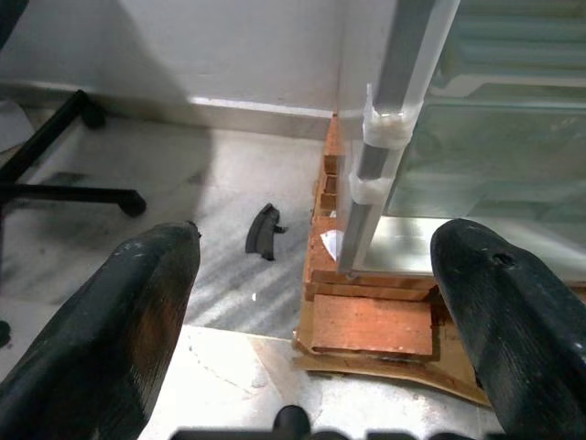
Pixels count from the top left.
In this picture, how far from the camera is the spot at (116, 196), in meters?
I'd say 0.779 meters.
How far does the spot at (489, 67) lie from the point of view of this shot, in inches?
Roughly 12.2 inches from the viewpoint.
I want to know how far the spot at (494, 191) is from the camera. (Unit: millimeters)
Around 455 millimeters.
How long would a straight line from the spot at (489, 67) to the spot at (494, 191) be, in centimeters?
That's roughly 19.2 centimeters.
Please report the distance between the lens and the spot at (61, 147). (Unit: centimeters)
I'd estimate 91.7 centimeters.
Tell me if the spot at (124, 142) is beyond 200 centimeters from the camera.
no
